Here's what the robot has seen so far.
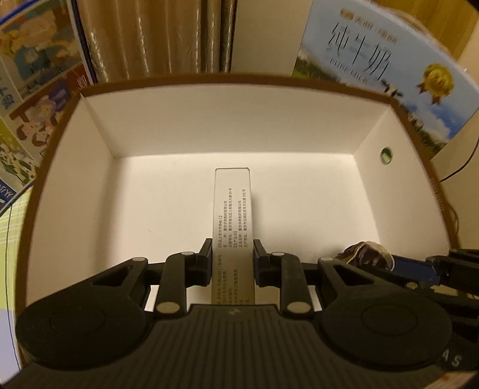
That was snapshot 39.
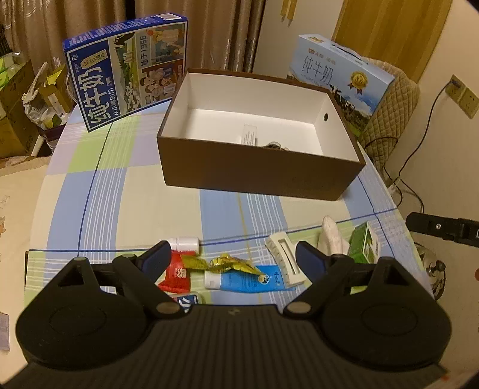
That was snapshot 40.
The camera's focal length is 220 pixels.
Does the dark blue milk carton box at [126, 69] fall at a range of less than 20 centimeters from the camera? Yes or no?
no

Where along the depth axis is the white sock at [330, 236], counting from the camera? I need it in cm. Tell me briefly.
Approximately 29.9 centimeters.

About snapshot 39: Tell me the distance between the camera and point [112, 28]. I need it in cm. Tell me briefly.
About 76.6 centimeters.

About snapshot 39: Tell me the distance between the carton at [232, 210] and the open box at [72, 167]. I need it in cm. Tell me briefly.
Just about 15.0 centimeters.

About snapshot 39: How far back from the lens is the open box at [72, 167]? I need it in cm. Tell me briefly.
Approximately 16.3 centimeters.

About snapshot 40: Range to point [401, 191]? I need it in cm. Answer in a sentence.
It's roughly 84.6 centimeters from the lens.

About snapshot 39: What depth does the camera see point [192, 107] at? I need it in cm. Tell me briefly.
About 20.6 centimeters from the camera.

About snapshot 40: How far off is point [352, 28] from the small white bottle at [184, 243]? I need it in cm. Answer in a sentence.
That's roughly 74.2 centimeters.

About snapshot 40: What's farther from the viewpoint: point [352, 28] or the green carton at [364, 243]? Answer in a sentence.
Point [352, 28] is the farther one.

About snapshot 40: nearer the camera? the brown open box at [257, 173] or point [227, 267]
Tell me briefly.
Should be point [227, 267].

